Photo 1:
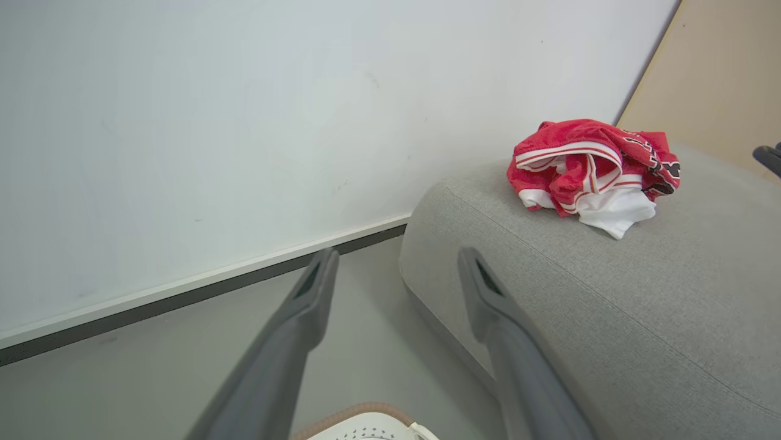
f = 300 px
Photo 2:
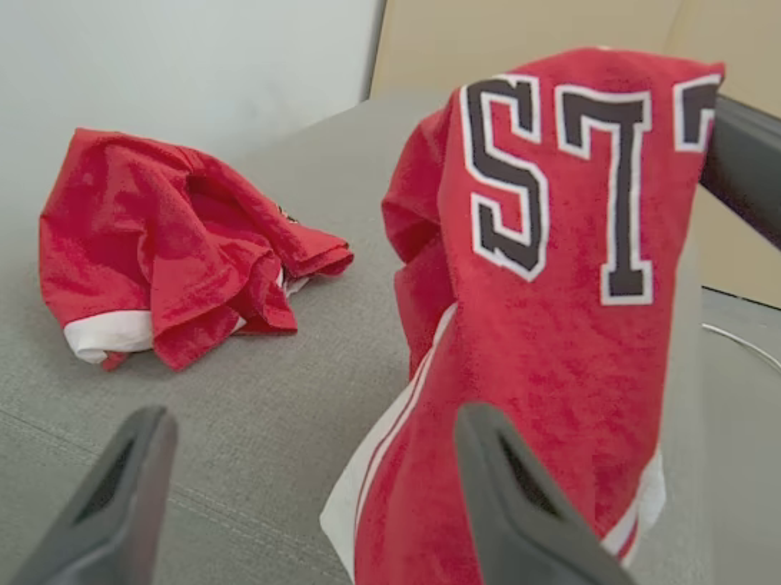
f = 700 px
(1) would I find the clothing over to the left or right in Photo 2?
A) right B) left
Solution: B
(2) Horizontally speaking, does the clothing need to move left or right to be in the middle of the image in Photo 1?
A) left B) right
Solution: A
